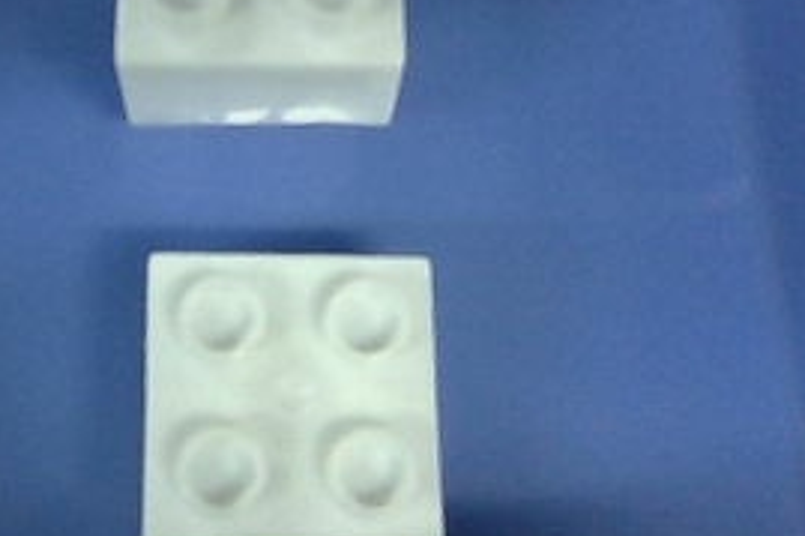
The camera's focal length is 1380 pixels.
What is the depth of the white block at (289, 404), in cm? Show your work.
Actual span: about 3.1 cm
Edge pixels: (148, 404), (435, 404)
Apparent span = 435 - 148 = 287 px
Distance = focal length * actual span / apparent span = 1380 * 3.1 / 287 = 14.9 cm
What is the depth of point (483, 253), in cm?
17.6
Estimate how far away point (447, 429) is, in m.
0.170
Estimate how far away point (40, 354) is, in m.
0.168
